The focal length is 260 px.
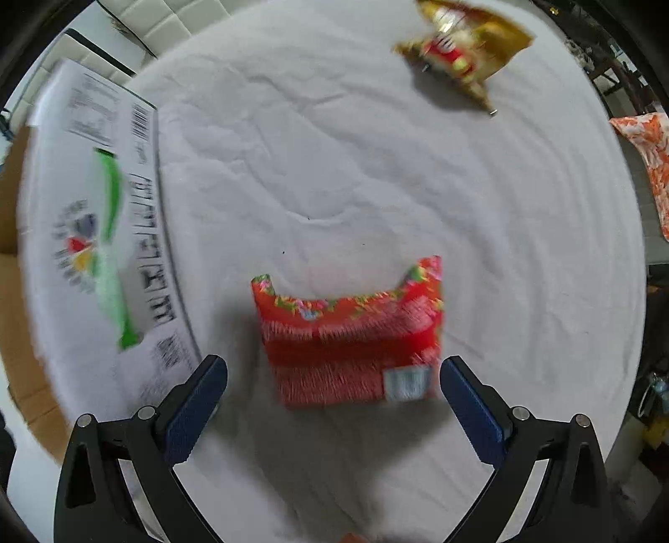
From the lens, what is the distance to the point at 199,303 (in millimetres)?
155

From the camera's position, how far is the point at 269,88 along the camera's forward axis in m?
0.130

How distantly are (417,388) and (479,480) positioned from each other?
0.490ft

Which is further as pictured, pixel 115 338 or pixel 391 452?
pixel 391 452

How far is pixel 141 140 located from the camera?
0.115 metres

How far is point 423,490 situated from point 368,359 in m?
0.153

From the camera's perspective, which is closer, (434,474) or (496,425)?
(496,425)

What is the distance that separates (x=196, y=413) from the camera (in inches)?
3.20

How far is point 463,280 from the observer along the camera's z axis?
0.445 ft

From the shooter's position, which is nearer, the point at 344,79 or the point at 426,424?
the point at 344,79

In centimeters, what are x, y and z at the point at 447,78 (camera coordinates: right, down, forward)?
(7.7, -13.6, 11.6)

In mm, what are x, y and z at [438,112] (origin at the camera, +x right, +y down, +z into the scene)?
(67, -107, 124)

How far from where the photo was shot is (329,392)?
12.9 centimetres

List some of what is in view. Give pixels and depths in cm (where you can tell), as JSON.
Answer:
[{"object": "white cloth", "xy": [335, 168], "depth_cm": 13.7}, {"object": "gold packet", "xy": [460, 46]}, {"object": "red packet", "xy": [351, 338], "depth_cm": 12.0}]

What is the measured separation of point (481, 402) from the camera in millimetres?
73

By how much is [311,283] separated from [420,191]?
0.269 ft

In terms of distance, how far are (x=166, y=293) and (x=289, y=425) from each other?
4.64 inches

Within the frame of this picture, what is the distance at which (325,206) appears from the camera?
14.1cm
